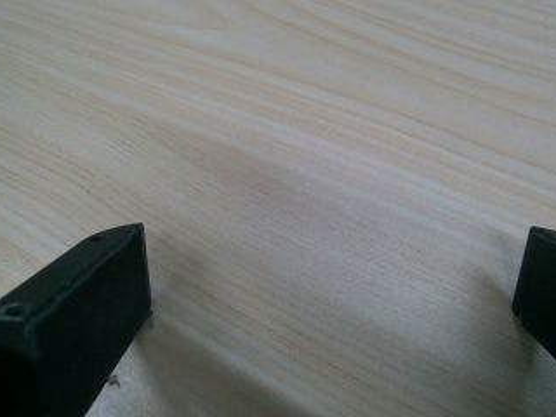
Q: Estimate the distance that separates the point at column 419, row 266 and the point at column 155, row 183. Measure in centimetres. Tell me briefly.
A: approx 8.1cm
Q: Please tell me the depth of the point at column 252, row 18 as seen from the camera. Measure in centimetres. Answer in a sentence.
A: The point at column 252, row 18 sits about 14.9cm away.
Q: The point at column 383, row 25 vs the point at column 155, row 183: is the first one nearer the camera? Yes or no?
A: No
